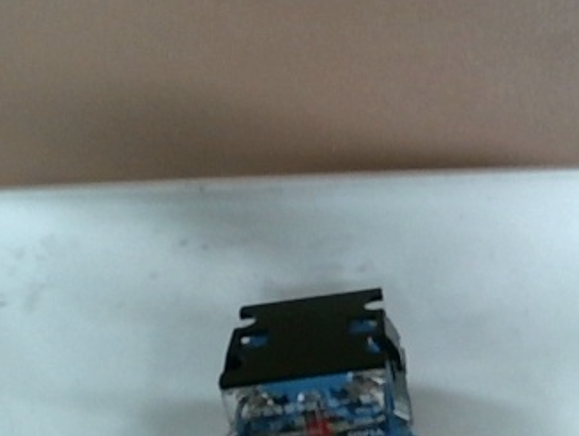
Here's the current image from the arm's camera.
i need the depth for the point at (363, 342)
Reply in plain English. Estimated at 5.4 in.
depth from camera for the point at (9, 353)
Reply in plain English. Roughly 9.4 in from the viewpoint.
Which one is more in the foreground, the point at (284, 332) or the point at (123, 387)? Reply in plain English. Pretty sure it's the point at (284, 332).
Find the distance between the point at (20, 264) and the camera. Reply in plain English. The point at (20, 264) sits about 9.0 in away.
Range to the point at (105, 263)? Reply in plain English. That's 8.8 in.
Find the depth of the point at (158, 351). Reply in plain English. Close to 9.2 in.
